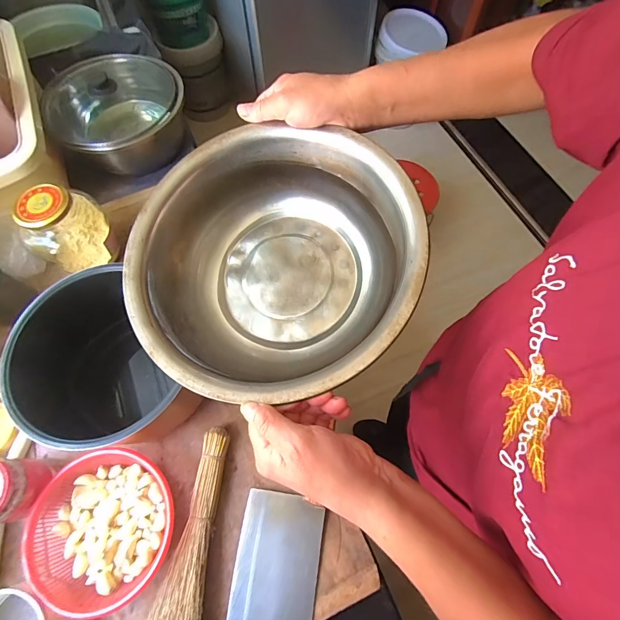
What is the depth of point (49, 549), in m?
0.426
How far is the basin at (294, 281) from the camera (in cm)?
35.3
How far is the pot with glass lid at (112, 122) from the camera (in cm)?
73.8
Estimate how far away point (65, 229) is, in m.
0.540
